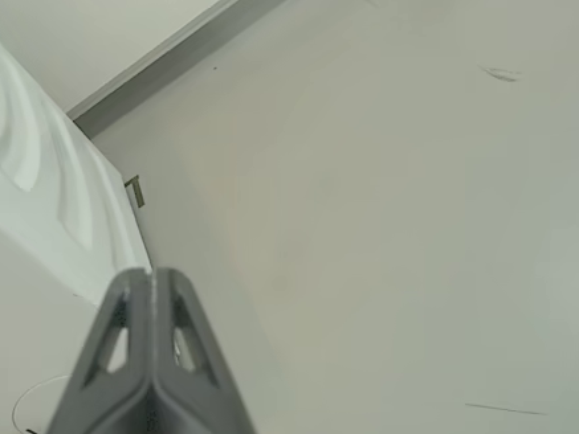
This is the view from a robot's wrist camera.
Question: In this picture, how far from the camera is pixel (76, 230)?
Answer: approximately 62.0 cm

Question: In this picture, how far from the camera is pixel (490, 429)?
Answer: approximately 53.1 cm

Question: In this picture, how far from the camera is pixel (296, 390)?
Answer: approximately 62.2 cm

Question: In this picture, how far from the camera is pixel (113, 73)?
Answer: approximately 105.6 cm

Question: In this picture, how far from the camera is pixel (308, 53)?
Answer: approximately 100.6 cm

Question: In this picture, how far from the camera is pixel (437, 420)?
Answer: approximately 55.1 cm

